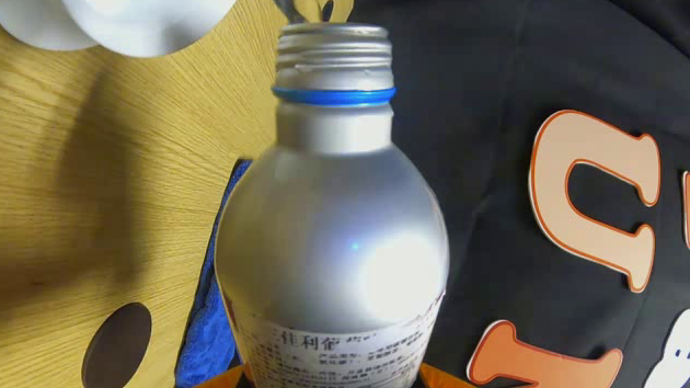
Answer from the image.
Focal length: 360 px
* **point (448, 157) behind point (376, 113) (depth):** 43.1 cm
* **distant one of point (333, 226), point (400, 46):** point (400, 46)
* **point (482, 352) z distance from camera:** 44.7 cm
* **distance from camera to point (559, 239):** 46.8 cm
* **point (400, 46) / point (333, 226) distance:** 55.6 cm
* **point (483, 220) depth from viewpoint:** 49.0 cm
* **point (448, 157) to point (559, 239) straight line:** 22.8 cm
